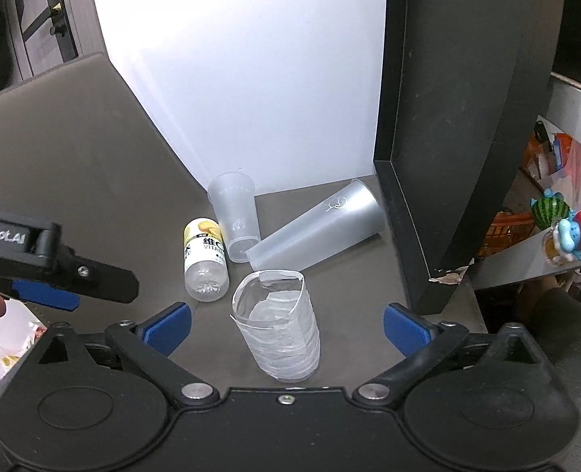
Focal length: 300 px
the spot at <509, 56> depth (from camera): 13.6 centimetres.
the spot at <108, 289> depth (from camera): 13.5 centimetres.
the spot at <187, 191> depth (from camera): 54.0 centimetres.
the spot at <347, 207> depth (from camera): 38.4 centimetres.
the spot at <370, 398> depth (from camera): 5.5 centimetres.
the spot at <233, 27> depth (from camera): 41.7 centimetres.
